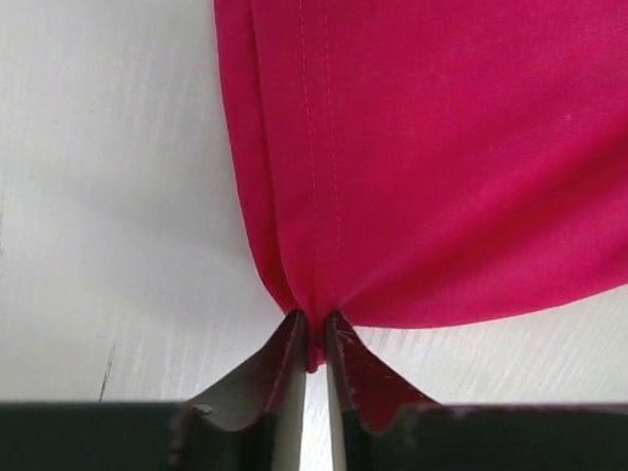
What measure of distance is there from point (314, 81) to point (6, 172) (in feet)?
0.32

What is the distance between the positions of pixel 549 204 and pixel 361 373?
93mm

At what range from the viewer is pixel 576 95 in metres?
0.14

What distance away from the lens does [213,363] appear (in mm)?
168

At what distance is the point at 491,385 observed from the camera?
172mm

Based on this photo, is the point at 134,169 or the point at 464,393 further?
the point at 464,393

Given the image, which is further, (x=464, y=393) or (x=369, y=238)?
(x=464, y=393)

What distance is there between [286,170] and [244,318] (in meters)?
0.05

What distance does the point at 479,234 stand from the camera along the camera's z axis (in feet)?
0.49

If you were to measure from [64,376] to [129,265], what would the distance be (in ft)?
0.17

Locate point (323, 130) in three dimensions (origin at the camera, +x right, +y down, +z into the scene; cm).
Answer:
(0.3, -3.0, 14.1)

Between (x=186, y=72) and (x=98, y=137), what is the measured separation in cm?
3.3

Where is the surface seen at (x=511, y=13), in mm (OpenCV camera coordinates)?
(55, -61, 134)

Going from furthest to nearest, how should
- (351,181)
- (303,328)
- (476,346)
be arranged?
(476,346) → (351,181) → (303,328)

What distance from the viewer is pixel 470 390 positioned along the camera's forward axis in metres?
0.17

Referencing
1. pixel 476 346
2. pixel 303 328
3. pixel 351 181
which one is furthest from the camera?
pixel 476 346

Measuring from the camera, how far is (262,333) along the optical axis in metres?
0.16

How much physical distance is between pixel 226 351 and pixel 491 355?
0.09 m

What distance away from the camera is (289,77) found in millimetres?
137

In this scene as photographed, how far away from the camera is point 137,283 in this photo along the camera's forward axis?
159 mm

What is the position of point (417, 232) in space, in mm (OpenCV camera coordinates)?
(32, -1, 148)

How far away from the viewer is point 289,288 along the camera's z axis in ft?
0.51
